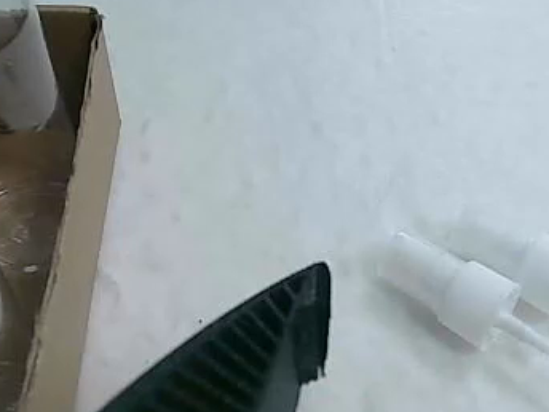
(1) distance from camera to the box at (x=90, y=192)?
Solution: 241 mm
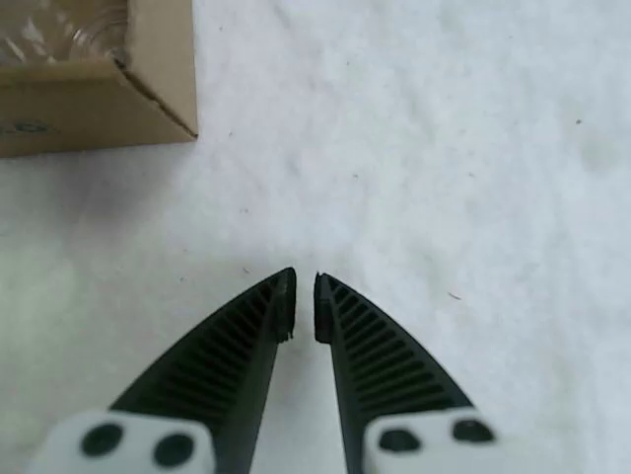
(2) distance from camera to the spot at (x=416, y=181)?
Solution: 162 mm
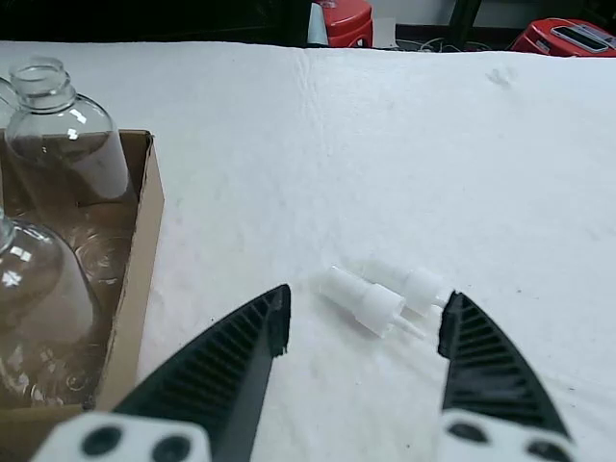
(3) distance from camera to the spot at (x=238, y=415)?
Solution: 88 mm
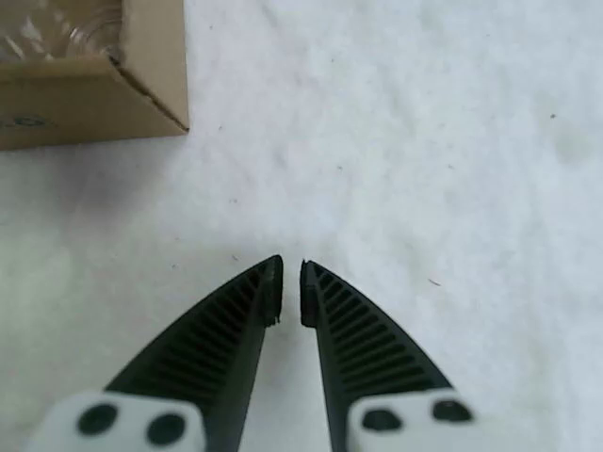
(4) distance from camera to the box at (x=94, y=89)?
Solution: 113 mm
